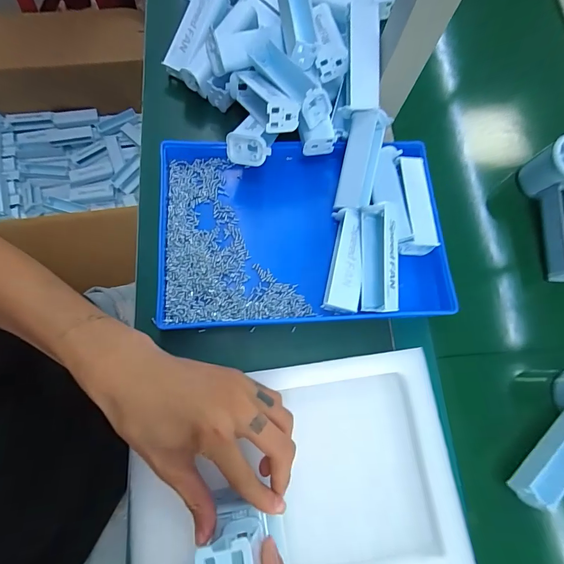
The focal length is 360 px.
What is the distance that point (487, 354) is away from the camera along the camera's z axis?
0.38 meters

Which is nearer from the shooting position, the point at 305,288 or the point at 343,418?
the point at 343,418

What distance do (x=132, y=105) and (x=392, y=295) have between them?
85.2cm

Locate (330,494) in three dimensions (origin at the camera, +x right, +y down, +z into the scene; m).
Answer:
(0.042, 0.182, 0.311)

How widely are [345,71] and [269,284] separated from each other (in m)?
0.23

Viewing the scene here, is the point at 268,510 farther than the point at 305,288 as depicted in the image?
No

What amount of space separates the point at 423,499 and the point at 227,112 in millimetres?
431

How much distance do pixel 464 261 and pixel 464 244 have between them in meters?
0.02

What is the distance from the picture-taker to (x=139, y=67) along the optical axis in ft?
2.62

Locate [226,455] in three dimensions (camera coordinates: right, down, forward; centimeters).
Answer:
(-3.5, 11.0, 22.9)

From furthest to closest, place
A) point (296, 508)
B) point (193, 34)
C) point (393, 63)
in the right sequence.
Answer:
point (193, 34), point (393, 63), point (296, 508)

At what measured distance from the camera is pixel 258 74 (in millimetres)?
380

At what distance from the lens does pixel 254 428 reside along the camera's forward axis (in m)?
0.24

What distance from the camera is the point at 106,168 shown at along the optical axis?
2.933 ft

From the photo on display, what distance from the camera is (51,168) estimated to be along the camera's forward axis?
880 mm

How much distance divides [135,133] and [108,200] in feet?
0.61

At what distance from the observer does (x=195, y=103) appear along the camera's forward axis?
1.369 feet

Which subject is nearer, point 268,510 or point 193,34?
point 268,510

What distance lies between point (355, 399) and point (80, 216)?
25.24 inches

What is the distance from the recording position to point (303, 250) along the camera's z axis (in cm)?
37.6

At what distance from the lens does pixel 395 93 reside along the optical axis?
0.37 metres

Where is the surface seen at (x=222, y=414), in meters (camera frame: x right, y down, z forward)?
(-0.038, 0.083, 0.228)

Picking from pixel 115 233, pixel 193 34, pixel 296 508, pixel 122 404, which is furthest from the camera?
pixel 115 233
